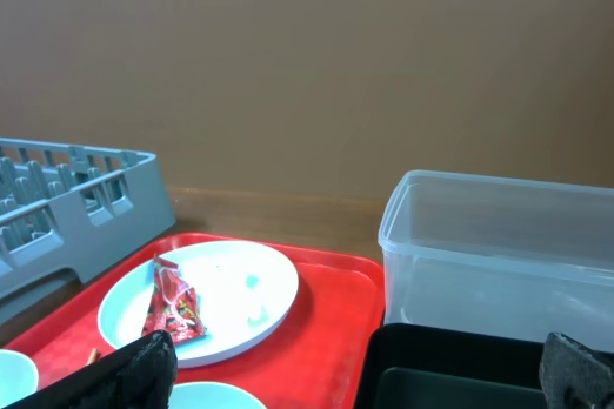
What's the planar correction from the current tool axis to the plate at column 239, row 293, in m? Move the gripper 0.125 m left and 0.173 m down.
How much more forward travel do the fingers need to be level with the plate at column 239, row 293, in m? 0.254 m more.
